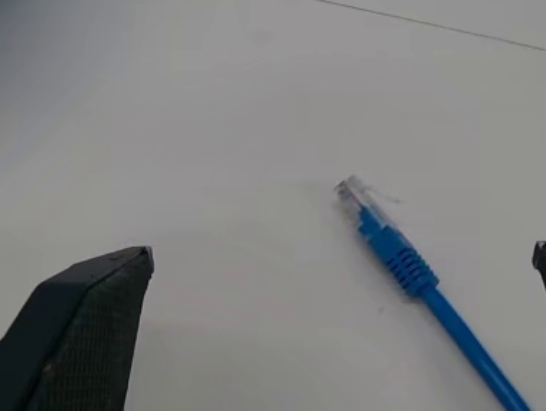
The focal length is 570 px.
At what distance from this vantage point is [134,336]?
0.09 metres

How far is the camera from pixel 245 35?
0.25 m

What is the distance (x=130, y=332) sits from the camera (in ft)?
0.30

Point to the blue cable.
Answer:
(440, 300)

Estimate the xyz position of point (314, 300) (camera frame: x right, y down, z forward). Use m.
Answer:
(0.012, 0.027, 0.158)

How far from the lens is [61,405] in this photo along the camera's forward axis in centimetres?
6.4

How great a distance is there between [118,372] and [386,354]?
0.283 ft

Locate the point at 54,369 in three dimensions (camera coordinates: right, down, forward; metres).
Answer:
(-0.024, 0.018, 0.063)

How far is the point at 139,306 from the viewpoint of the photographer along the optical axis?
9.6cm

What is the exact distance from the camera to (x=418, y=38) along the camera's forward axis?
0.27 m

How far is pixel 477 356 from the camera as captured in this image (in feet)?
0.47

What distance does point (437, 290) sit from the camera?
154 mm
